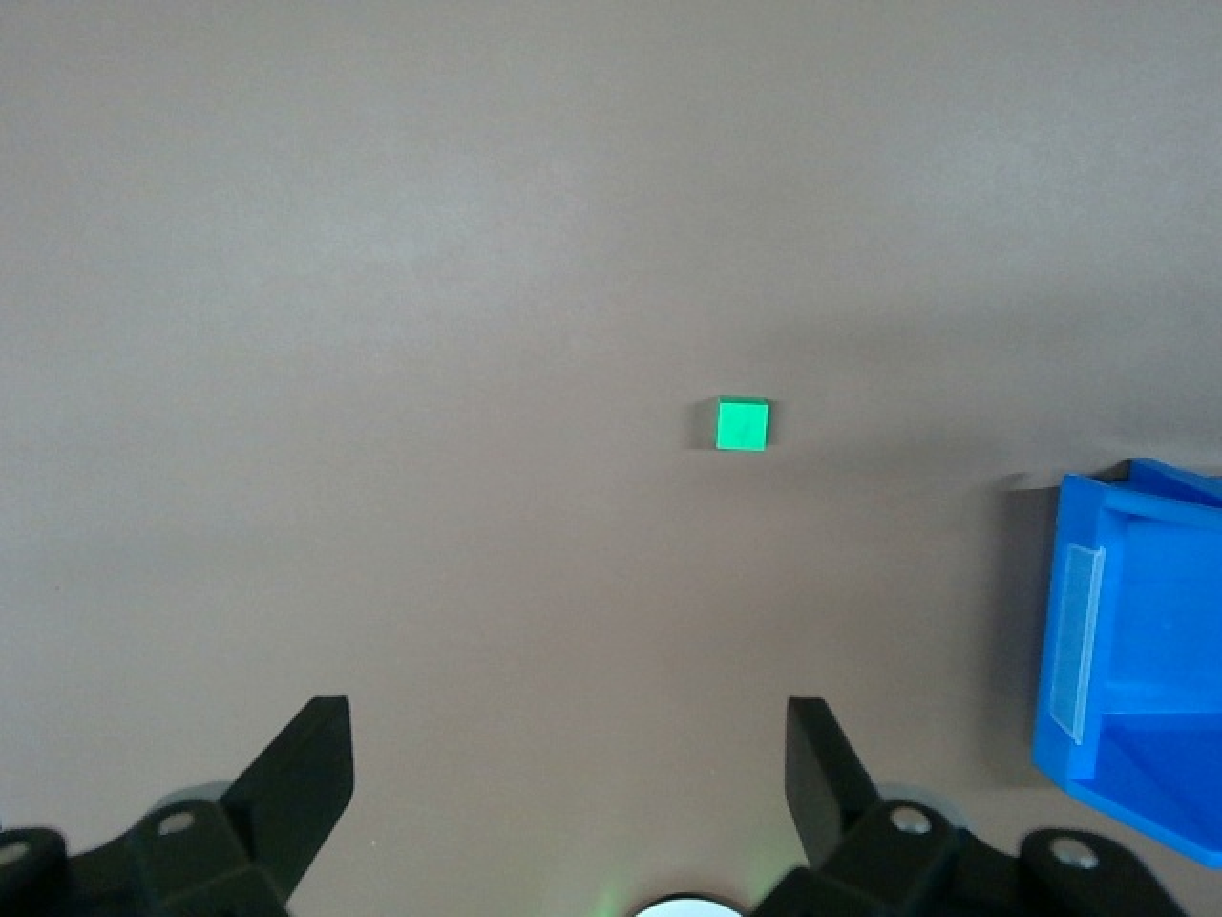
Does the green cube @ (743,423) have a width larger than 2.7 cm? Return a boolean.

true

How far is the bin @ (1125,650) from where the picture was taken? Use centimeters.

60.1 cm

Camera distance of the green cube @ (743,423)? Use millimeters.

557 mm

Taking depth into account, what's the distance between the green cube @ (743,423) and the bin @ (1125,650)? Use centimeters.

37.3 cm

